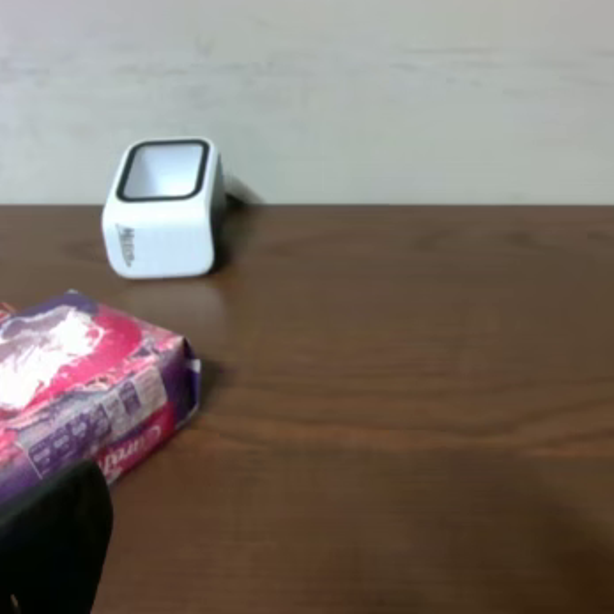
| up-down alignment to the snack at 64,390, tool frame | down by 9 cm |
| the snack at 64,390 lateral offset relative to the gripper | left by 16 cm |
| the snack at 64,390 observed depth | 28 cm |
